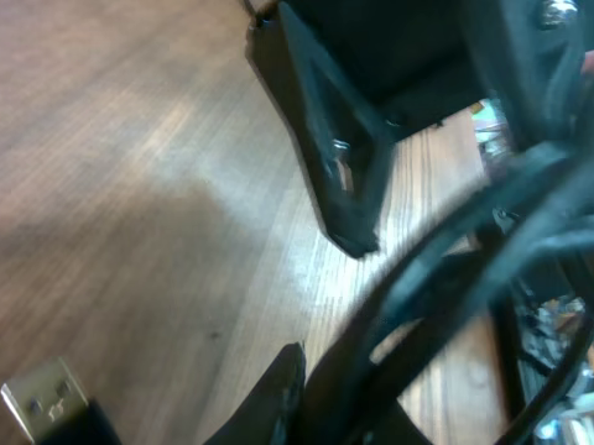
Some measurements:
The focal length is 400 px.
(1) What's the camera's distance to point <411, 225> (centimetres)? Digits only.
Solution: 38.3
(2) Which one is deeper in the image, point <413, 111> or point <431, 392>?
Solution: point <431, 392>
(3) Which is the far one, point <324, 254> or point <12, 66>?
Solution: point <324, 254>
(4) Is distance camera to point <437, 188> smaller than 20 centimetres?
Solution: No
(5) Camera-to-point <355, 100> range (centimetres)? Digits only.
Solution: 13.3
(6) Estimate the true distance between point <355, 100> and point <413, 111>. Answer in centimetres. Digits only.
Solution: 2.3
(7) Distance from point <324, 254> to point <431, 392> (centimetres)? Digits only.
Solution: 12.7
